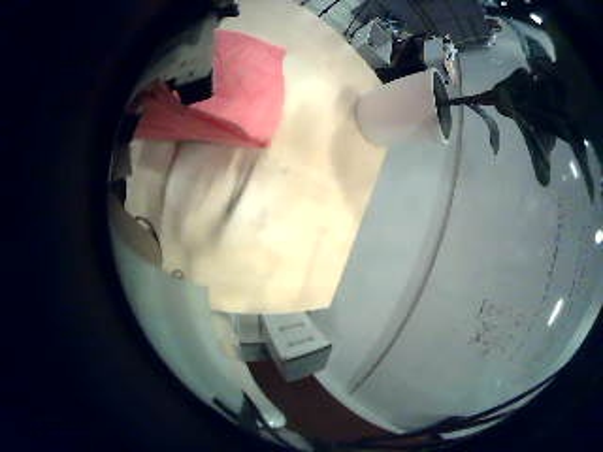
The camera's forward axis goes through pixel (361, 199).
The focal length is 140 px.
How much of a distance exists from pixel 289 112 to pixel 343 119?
0.139 m

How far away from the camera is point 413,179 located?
850 mm

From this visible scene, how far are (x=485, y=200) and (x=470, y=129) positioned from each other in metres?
0.475

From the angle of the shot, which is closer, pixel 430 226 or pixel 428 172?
pixel 430 226

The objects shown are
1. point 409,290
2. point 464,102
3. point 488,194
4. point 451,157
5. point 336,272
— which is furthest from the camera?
point 451,157

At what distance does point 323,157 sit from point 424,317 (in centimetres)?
85.3

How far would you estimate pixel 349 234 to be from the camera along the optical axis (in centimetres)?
40.8

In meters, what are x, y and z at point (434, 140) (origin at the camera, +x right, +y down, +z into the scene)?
(0.160, -0.130, 0.276)

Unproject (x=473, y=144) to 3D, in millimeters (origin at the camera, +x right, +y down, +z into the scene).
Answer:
(668, -328, 666)

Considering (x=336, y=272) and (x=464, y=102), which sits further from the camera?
(x=336, y=272)

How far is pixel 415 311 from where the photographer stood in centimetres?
59.0

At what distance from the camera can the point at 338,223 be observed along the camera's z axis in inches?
14.63

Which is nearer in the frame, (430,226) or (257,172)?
(257,172)

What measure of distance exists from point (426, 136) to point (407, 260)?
0.662 metres

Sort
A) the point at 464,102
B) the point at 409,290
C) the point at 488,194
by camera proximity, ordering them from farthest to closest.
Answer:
the point at 409,290 > the point at 488,194 > the point at 464,102

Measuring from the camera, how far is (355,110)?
1.133ft

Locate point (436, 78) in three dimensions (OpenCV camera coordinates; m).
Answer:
(0.187, -0.303, 0.255)

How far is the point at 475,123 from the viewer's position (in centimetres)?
67.8

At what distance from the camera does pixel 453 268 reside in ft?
1.867

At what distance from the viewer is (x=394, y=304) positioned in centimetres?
67.3

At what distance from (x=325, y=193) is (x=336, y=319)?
105.2cm

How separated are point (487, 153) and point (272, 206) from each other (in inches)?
39.10

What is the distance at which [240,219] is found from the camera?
8.10 inches
